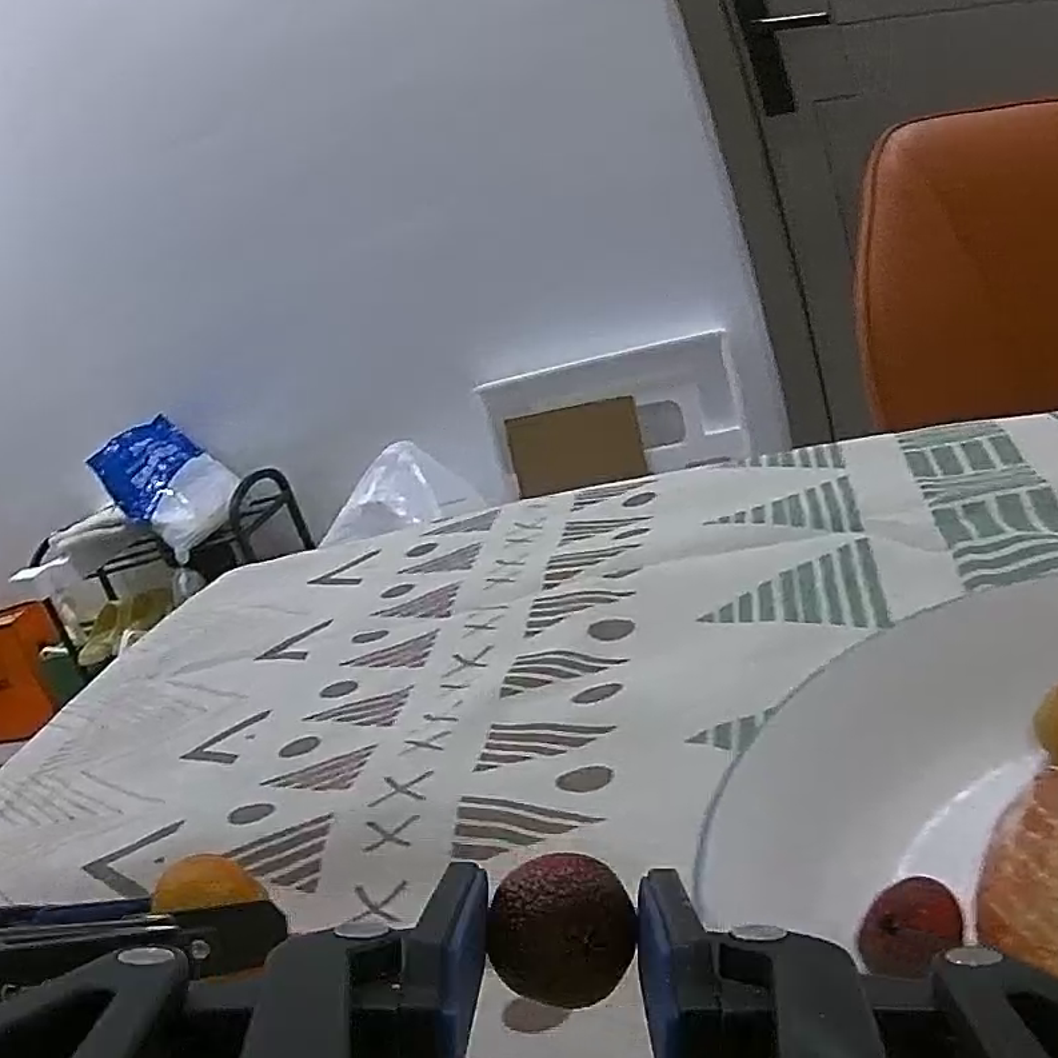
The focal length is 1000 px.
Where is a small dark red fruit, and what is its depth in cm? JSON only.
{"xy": [562, 925], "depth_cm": 12.4}
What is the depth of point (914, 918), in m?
0.199
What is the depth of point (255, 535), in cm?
194.4
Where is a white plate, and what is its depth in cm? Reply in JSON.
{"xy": [755, 783], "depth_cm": 23.9}
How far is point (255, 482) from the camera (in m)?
1.879
